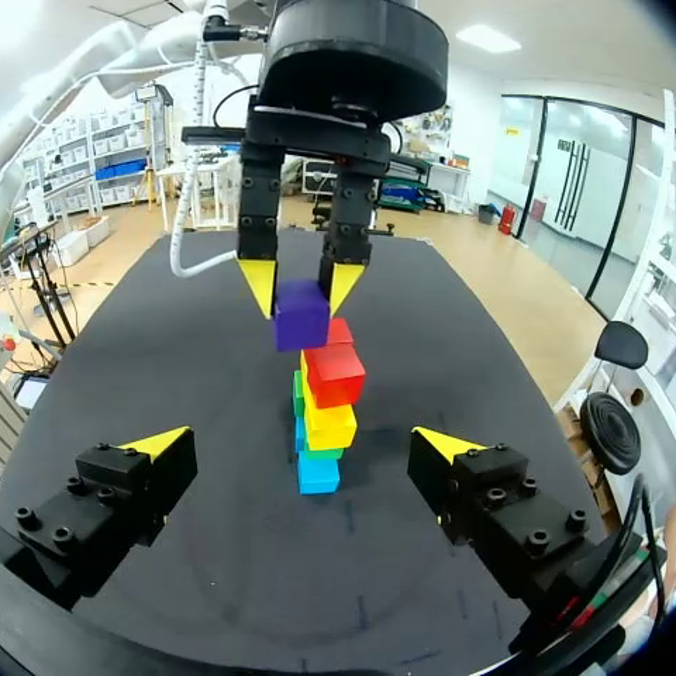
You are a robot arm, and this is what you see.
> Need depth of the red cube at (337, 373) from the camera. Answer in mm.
187 mm
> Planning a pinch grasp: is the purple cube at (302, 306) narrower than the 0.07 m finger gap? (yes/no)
yes
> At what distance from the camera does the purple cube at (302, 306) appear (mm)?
169 mm
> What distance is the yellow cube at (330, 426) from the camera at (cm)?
19.2 cm
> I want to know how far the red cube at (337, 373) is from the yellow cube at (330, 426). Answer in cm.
3.7 cm
